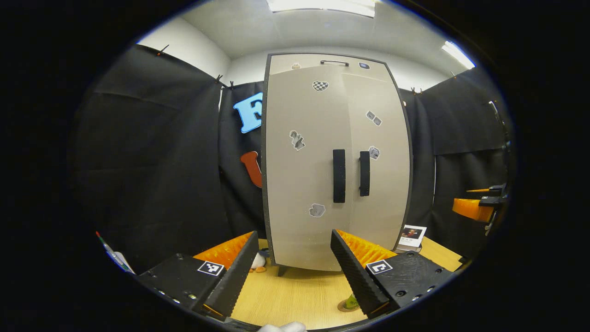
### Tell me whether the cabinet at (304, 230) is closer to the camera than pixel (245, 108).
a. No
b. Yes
b.

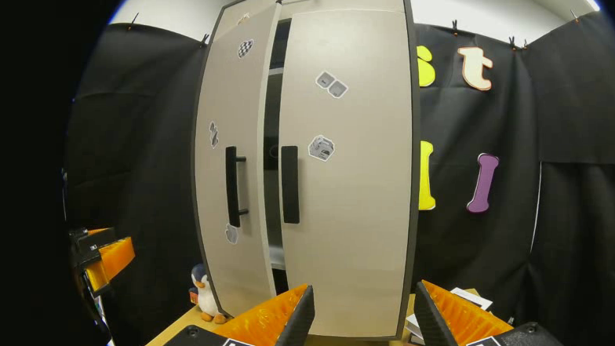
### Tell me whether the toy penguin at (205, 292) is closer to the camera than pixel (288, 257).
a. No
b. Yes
a.

